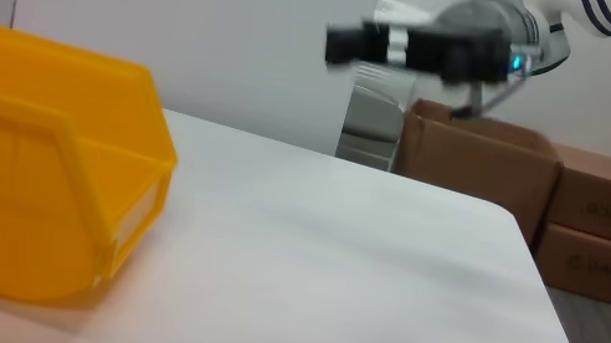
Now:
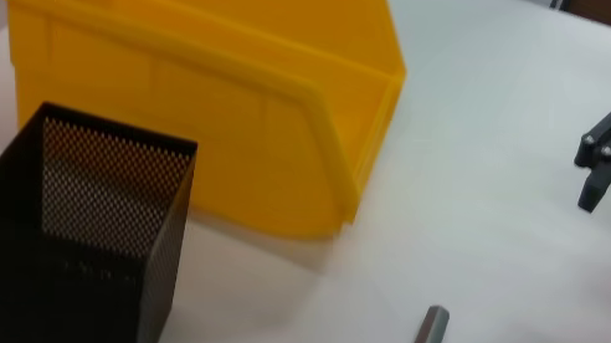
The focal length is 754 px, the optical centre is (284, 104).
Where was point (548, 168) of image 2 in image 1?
[318, 261]
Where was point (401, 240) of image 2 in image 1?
[167, 310]
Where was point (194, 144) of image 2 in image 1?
out of view
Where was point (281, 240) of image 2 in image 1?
[38, 309]
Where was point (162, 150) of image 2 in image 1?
out of view
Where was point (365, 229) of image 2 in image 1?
[131, 301]
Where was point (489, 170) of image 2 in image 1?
[262, 261]
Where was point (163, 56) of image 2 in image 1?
out of view
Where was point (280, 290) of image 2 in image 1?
out of view
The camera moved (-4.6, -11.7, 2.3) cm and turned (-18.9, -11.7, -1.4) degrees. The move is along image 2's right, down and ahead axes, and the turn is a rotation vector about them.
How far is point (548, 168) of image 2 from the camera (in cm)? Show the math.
Match in image 1: (318, 261)
Lens distortion: small
Corrected for the turn = (318, 261) rotated by (18.9, 11.7, 1.4) degrees = (475, 12)
Shift in y = 12 - 168 = -156 px
Pixels from centre = 12 - 104 = -92 px
Depth = (focal length * move down - pixels from centre * move ahead) / shift = (754 * (-11.7) - (-92) * 2.3) / (-156) = (-8821.8 - (-211.6)) / (-156) = -8610.2 / (-156) = 55.2 cm
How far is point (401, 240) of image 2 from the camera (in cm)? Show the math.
Match in image 1: (167, 310)
Lens distortion: small
Corrected for the turn = (167, 310) rotated by (18.9, 11.7, 1.4) degrees = (323, 54)
Shift in y = 54 - 240 = -186 px
Pixels from centre = 54 - 104 = -50 px
Depth = (focal length * move down - pixels from centre * move ahead) / shift = (754 * (-11.7) - (-50) * 2.3) / (-186) = (-8821.8 - (-115)) / (-186) = -8706.8 / (-186) = 46.8 cm
